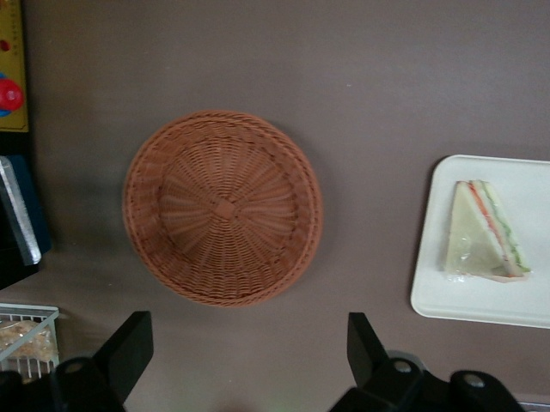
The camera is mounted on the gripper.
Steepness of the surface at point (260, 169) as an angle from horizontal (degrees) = 4°
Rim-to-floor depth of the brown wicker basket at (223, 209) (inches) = 2 inches
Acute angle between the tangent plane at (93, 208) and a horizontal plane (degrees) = 0°
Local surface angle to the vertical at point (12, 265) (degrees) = 9°
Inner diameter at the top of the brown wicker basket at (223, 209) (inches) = 11 inches
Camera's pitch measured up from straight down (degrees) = 14°
